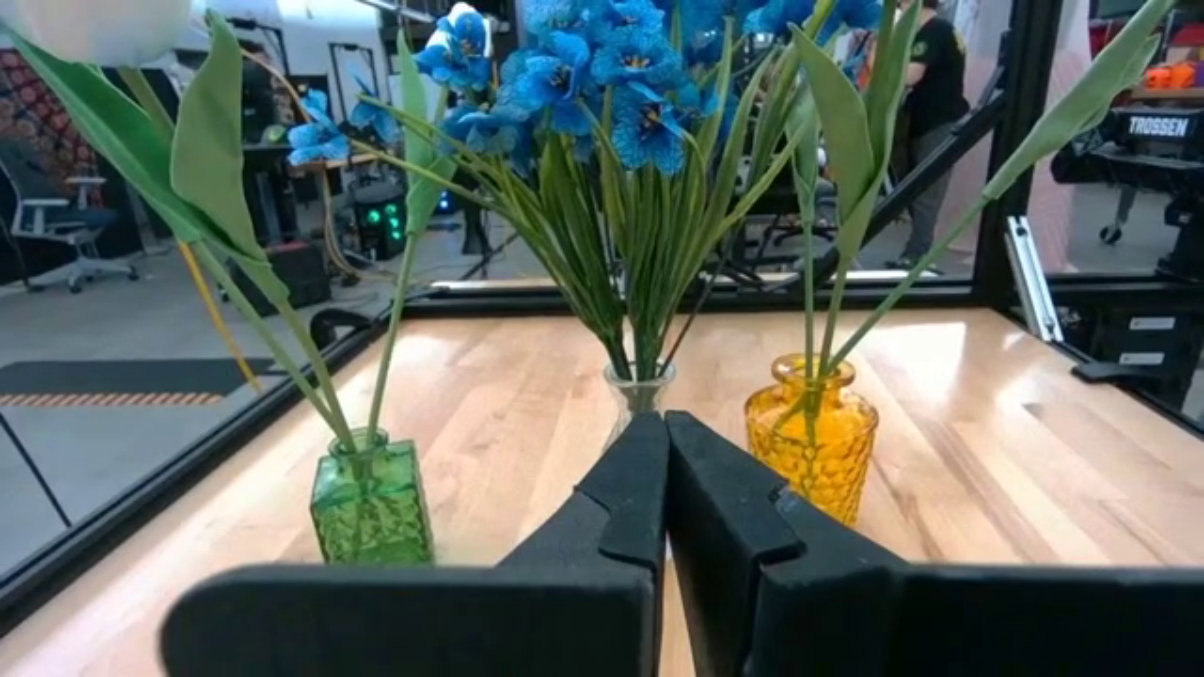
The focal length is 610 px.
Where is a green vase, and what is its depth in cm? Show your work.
Position in the image: (369, 501)
Endpoints: (313, 496), (424, 496)
Apparent size = 424 - 313 = 111 px
Physical size ≈ 5.2 cm
Distance from the camera = focal length × physical size / apparent size = 610 × 5.2 / 111 = 28.6 cm
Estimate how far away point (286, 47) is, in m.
4.739
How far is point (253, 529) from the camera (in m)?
0.388
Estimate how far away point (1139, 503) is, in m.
0.365
